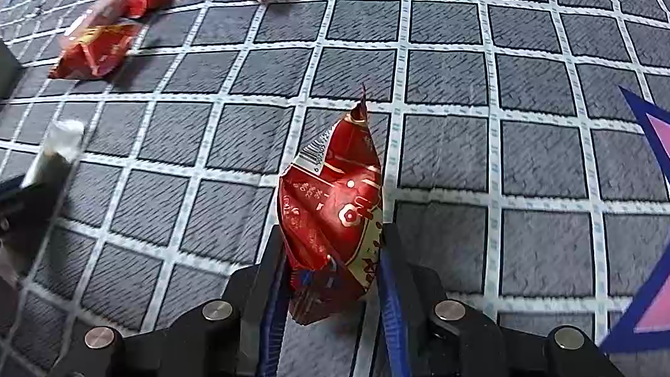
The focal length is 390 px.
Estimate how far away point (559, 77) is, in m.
0.159
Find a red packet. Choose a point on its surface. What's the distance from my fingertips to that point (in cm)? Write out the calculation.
Where the fingertips would meet: at (336, 242), depth: about 12.9 cm
Red packet: at (331, 189), depth: about 10.9 cm
Ahead = object depth - fingertip depth = 10.9 - 12.9 = -2.0 cm
Right of the fingertips: about -0.1 cm
Down from the fingertips: about -2.1 cm
Distance = sqrt(ahead^2 + right^2 + down^2) = sqrt((-2.0)^2 + (-0.1)^2 + (-2.1)^2) = 2.9 cm
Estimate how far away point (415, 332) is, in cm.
7.1
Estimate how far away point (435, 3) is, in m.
0.199
